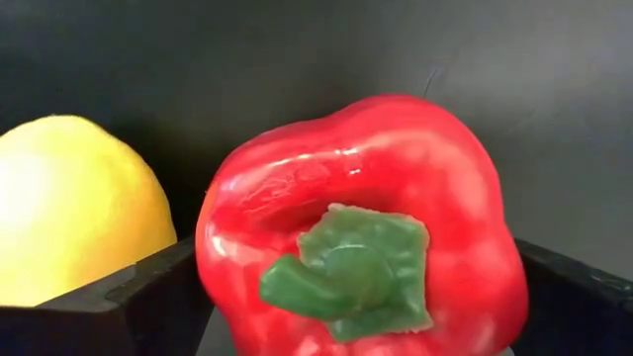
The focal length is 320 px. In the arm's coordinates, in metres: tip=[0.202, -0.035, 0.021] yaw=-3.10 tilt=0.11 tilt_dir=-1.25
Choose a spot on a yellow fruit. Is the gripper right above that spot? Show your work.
Yellow fruit: at (68, 202)
Spot straight below the gripper: (348, 238)
Offset right in the picture ≈ -0.080 m
Offset up in the picture ≈ 0.017 m
Picture right, in the arm's axes = (cos(yaw), sin(yaw)) = (cos(-3.10), sin(-3.10)) = (-0.999, -0.042)
Picture up, in the arm's axes = (-sin(yaw), cos(yaw)) = (0.042, -0.999)
Move = offset right × picture right + offset up × picture up = -0.080 × (-0.999, -0.042) + 0.017 × (0.042, -0.999) = (0.081, -0.014) m
New position = tip + move = (0.202, -0.035) + (0.081, -0.014) = (0.283, -0.049) m
Length of the move = √(0.081² + (-0.014)²) = 0.082 m
Lined up (within 0.02 m)? 0.082 ≥ 0.02, so no
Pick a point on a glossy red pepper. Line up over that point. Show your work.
Glossy red pepper: at (361, 232)
Spot straight below the gripper: (348, 238)
Offset right in the picture ≈ 0.001 m
Offset up in the picture ≈ 0.018 m
Picture right, in the arm's axes = (cos(yaw), sin(yaw)) = (cos(-3.10), sin(-3.10)) = (-0.999, -0.042)
Picture up, in the arm's axes = (-sin(yaw), cos(yaw)) = (0.042, -0.999)
Move = offset right × picture right + offset up × picture up = 0.001 × (-0.999, -0.042) + 0.018 × (0.042, -0.999) = (0.000, -0.018) m
New position = tip + move = (0.202, -0.035) + (0.000, -0.018) = (0.202, -0.053) m
Length of the move = √(0.000² + (-0.018)²) = 0.018 m
Lined up before the move (within 0.02 m)? 0.018 < 0.02, so yes
